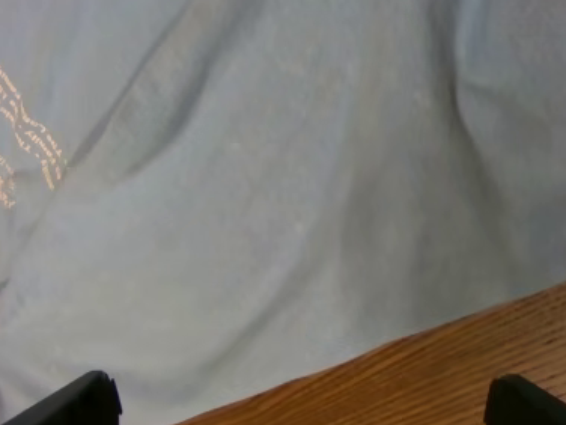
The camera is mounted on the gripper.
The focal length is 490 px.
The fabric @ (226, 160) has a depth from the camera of 192 millimeters.
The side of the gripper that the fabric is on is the left.
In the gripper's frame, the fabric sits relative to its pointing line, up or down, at 12 millimeters up.
